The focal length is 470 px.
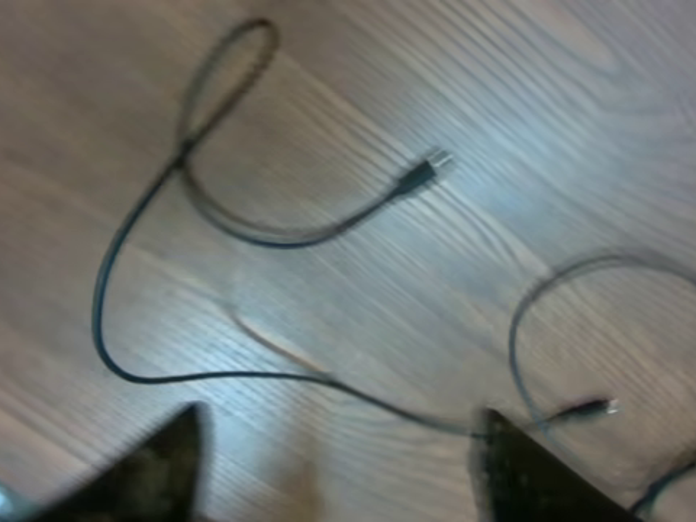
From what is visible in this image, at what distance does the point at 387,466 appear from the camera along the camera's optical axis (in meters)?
0.388

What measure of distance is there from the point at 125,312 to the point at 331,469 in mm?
207

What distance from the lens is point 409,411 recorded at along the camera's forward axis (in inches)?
14.60

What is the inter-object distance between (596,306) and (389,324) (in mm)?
151

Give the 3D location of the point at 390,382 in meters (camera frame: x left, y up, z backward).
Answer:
(-0.033, -0.093, -0.363)

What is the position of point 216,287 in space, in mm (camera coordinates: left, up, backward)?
(95, -20, -343)

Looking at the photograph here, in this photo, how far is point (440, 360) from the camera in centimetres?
35.7

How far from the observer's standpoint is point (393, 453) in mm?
384

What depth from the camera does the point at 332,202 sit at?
0.322 meters

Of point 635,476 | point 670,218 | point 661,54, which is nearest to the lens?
point 661,54

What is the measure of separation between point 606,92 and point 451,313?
0.177 metres

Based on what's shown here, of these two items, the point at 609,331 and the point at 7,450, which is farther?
the point at 7,450

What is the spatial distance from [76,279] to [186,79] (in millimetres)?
167

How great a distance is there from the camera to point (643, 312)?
0.341m

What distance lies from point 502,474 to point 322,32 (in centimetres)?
28.0

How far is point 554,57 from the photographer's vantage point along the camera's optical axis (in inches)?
11.46

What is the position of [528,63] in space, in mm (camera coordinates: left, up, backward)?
(-113, 123, -292)

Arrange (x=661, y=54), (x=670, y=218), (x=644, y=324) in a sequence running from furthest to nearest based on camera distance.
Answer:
(x=644, y=324), (x=670, y=218), (x=661, y=54)

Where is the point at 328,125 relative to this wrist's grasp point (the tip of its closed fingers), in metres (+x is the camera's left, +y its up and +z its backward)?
(0.012, 0.122, -0.212)

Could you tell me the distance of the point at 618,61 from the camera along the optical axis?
0.291 metres

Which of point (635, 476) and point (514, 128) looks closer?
point (514, 128)

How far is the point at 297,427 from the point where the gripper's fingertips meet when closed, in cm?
30.3

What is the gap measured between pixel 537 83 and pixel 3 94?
1.133 feet

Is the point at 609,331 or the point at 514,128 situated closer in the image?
the point at 514,128

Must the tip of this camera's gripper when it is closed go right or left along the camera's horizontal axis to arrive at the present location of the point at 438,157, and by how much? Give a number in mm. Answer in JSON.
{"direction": "right", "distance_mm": 61}

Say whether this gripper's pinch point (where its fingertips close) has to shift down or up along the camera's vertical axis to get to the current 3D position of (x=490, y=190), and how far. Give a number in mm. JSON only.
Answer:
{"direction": "up", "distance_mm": 81}

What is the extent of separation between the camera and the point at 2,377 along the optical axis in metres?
0.371
